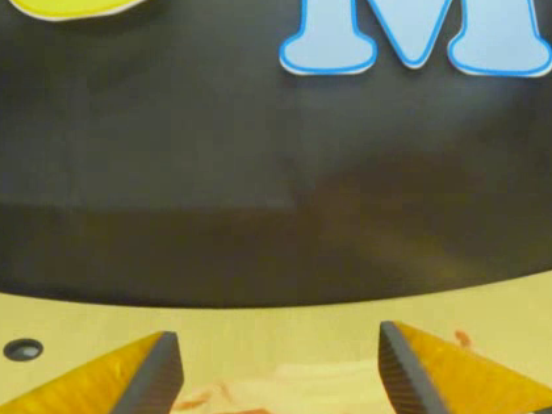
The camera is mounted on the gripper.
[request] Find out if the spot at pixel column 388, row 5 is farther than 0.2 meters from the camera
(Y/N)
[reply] Y
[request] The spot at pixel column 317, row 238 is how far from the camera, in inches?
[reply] 22.5 inches
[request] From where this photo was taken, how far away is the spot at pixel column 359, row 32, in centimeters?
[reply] 48.2 centimeters
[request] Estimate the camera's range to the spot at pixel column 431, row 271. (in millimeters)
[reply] 609 millimeters
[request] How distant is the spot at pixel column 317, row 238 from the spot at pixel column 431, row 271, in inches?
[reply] 7.7 inches
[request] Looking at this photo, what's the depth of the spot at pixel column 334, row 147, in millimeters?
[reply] 527 millimeters
